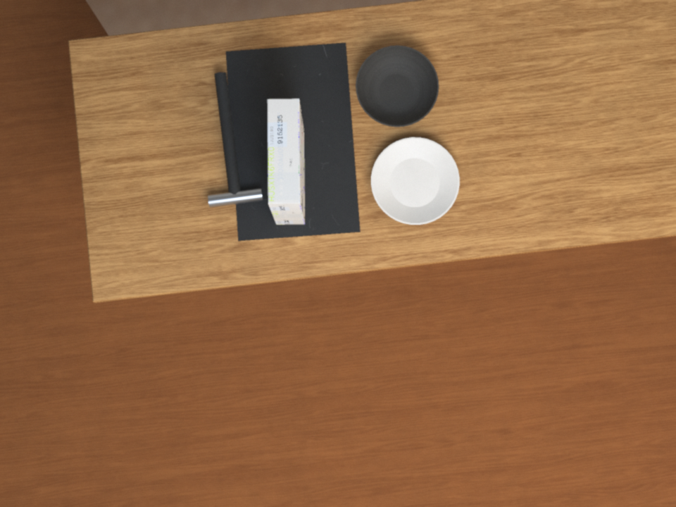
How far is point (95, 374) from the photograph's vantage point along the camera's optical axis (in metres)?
3.471

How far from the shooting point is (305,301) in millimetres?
3490

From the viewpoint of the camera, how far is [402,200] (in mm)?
2673

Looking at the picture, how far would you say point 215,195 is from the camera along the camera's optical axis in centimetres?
265.4

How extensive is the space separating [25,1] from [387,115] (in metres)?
1.385

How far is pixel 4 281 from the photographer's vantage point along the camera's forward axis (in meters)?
3.500

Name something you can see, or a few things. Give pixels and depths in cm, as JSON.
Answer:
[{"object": "plate", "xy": [415, 181], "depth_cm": 267.7}, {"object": "box", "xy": [286, 161], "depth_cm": 238.9}]

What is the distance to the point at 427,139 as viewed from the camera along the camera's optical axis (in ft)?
8.746

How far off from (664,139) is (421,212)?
529 millimetres

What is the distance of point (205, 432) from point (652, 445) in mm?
1189

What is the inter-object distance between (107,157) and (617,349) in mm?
1526

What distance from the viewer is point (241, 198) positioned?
2652 millimetres

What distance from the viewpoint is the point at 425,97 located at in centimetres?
268.5

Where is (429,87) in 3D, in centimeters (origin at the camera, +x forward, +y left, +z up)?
(268.3, -18.9, 34.3)

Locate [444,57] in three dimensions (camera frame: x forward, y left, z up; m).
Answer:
(2.710, -0.223, 0.410)

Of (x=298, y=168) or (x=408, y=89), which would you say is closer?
(x=298, y=168)

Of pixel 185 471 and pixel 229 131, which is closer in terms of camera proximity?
pixel 229 131

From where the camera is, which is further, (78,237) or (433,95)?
(78,237)
